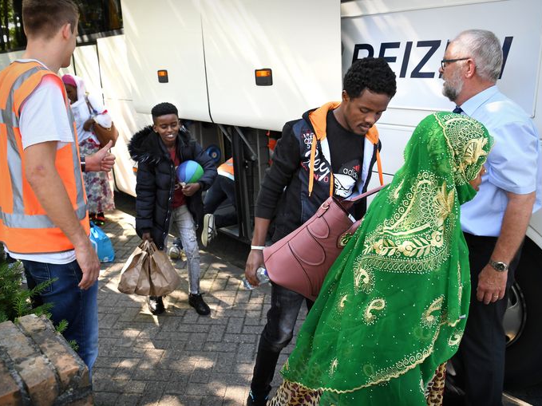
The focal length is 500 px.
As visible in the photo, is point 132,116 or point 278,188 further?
point 132,116

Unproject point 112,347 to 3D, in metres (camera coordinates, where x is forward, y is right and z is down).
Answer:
(3.74, -1.19, 1.08)

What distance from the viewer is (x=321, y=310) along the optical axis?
2.07 metres

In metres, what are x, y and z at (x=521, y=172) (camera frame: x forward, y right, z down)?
(2.19, 1.10, -0.13)

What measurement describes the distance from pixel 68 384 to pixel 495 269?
1.88 m

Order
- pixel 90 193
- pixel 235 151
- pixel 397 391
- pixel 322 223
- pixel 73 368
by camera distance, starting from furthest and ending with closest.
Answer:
pixel 90 193, pixel 235 151, pixel 322 223, pixel 397 391, pixel 73 368

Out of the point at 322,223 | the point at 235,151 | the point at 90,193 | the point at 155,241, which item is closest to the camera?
the point at 322,223

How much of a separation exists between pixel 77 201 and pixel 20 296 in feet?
1.80

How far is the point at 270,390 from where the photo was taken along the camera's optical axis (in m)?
2.90

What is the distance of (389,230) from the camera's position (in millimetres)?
1731

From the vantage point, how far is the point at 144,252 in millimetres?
3787

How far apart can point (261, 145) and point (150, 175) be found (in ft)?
4.18

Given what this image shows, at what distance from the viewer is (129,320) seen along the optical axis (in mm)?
4127

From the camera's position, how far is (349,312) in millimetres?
1801

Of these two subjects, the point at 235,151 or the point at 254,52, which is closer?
the point at 254,52

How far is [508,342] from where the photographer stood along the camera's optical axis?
121 inches

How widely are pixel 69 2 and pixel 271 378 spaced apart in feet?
7.15

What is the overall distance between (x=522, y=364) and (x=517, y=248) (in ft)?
3.77

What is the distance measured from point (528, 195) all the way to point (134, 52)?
15.5 ft

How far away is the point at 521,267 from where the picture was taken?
2.91m

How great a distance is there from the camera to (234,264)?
17.0ft

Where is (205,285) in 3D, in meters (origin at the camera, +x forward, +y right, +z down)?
(4.71, -0.62, 0.78)
